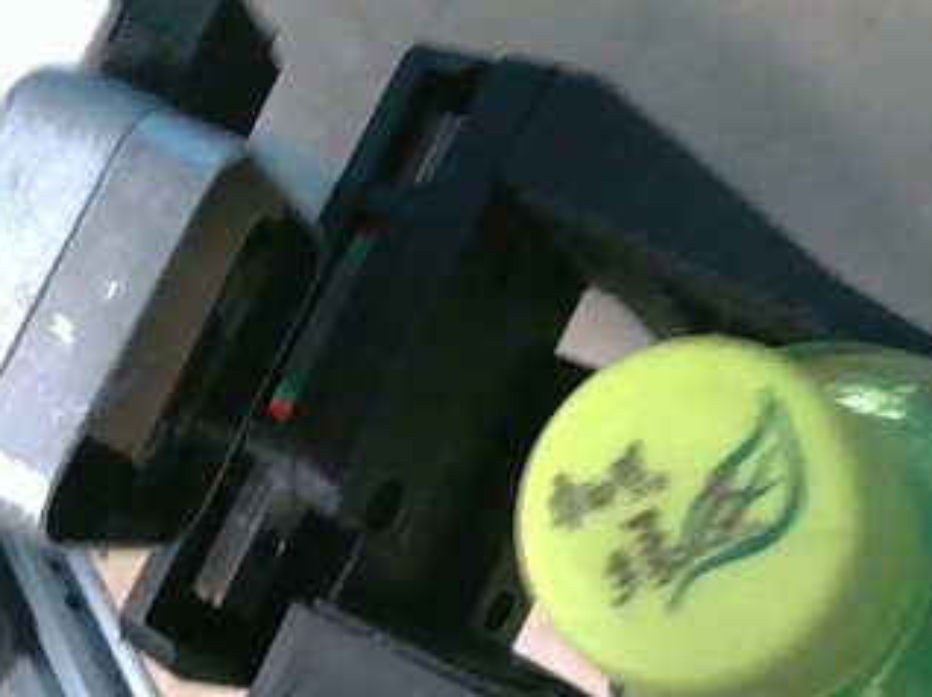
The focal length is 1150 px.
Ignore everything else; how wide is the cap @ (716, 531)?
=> 3.2 cm
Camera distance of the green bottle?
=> 8.6 cm
